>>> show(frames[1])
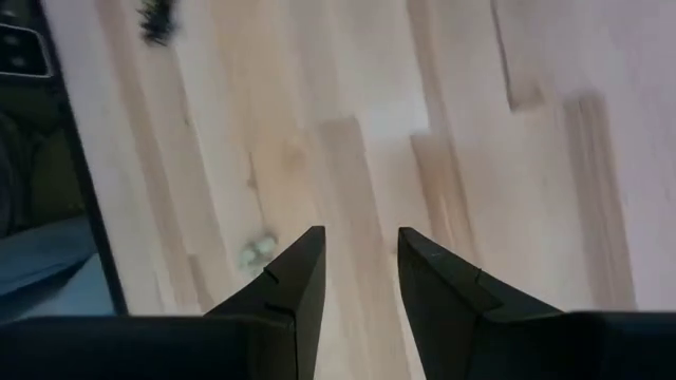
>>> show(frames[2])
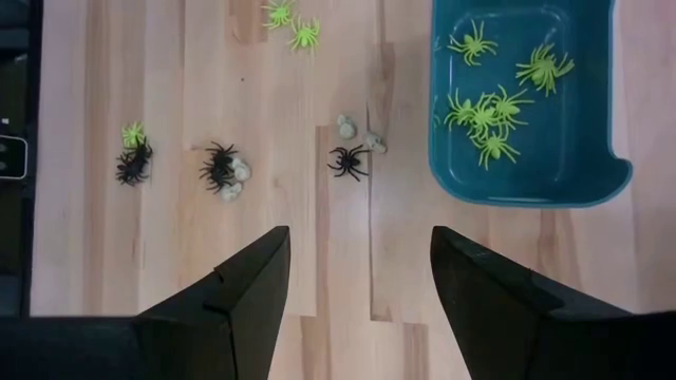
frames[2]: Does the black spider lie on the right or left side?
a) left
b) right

a

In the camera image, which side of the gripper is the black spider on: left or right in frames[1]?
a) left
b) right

a

